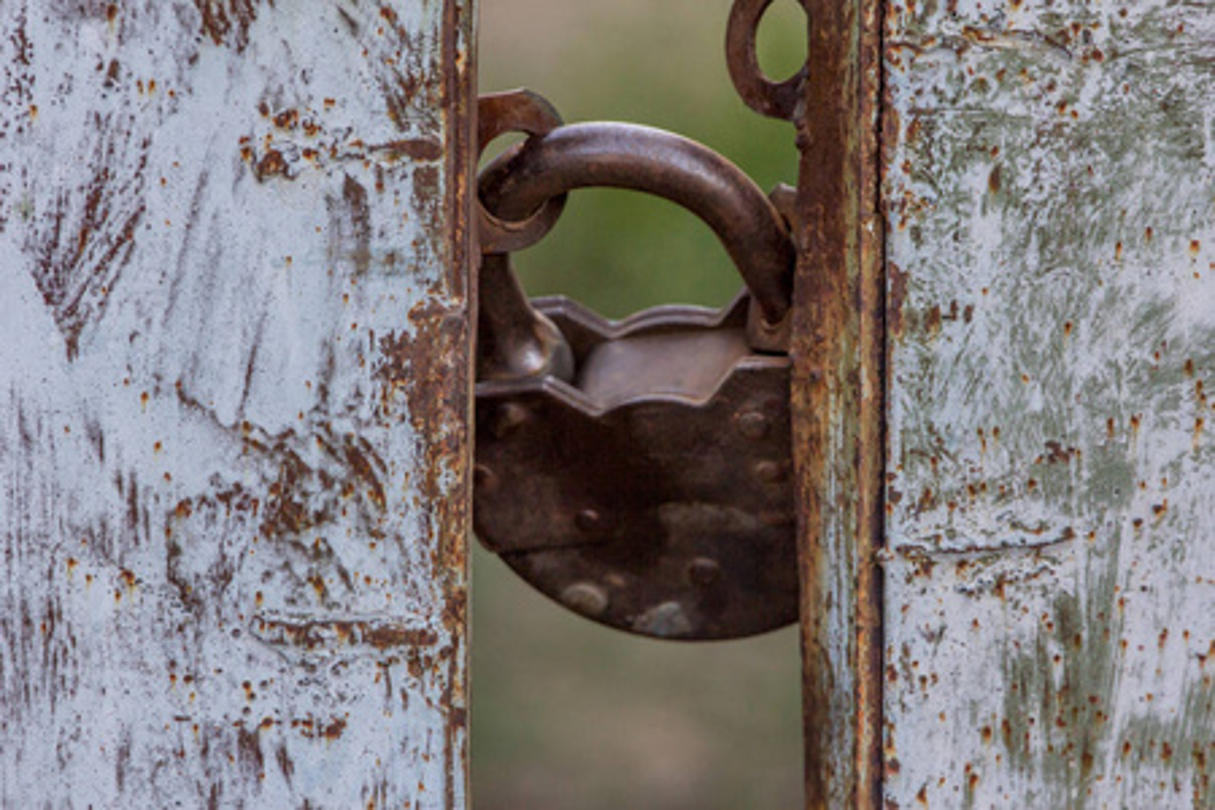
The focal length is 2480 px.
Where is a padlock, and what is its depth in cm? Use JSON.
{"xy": [635, 400], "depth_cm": 56.1}
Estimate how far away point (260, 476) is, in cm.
49.4
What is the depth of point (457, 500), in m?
0.496
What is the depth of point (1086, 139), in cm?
49.5
